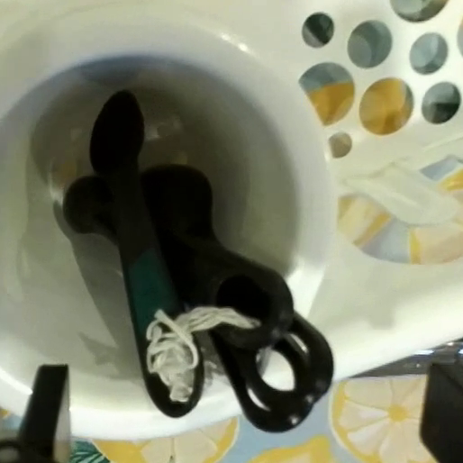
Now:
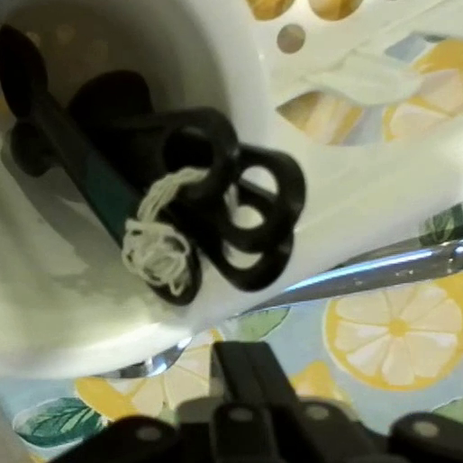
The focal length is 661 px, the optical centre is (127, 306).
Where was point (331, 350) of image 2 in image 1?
[333, 427]
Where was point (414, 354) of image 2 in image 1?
[410, 440]
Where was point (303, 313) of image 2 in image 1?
hidden
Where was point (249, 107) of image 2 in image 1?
[314, 226]
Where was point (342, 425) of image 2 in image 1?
on the gripper
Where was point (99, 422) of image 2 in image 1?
out of view
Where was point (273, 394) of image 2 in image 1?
on the gripper
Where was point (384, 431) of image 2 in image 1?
out of view
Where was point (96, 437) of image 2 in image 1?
on the gripper
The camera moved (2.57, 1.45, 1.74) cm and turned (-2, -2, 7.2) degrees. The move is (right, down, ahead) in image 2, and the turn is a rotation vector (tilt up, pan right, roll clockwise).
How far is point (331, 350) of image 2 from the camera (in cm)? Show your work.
In image 1: (333, 427)
Lens distortion: small
With the camera's turn undone = (333, 427) rotated by (2, 2, -7.2) degrees = (370, 376)
Parallax in x = 370 - 331 = 39 px
Pixels from centre = 370 - 127 = 243 px
Depth = (focal length * move right - pixels from centre * move ahead) / parallax = (661 * 2.57 - 243 * 1.74) / 39 = (1698.77 - 422.82) / 39 = 1275.95 / 39 = 32.7 cm
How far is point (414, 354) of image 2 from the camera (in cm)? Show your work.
In image 1: (410, 440)
Lens distortion: small
With the camera's turn undone = (410, 440) rotated by (2, 2, -7.2) degrees = (449, 380)
Parallax in x = 449 - 414 = 35 px
Pixels from centre = 449 - 127 = 322 px
Depth = (focal length * move right - pixels from centre * move ahead) / parallax = (661 * 2.57 - 322 * 1.74) / 35 = (1698.77 - 560.28) / 35 = 1138.49 / 35 = 32.5 cm
